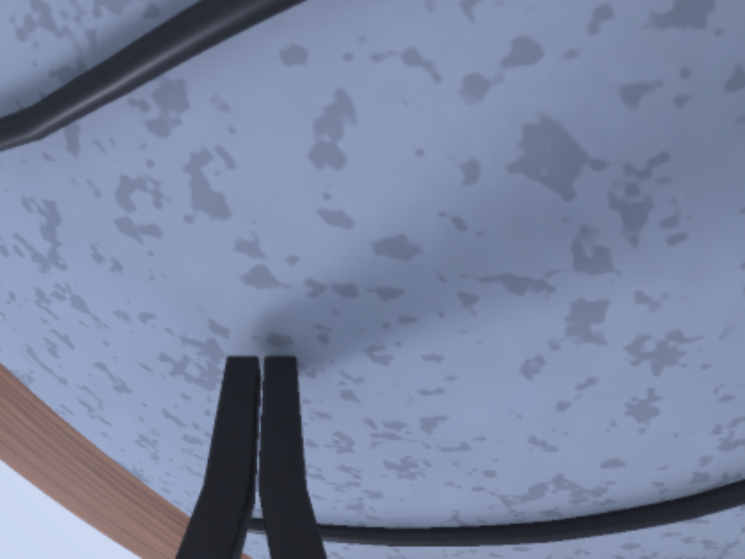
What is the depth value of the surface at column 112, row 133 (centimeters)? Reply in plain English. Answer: About 8.7 centimetres.
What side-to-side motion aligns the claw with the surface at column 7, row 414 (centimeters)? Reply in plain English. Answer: For the surface at column 7, row 414: 13.2 centimetres to the left.
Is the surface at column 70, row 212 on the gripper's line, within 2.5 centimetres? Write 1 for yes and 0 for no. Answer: 0
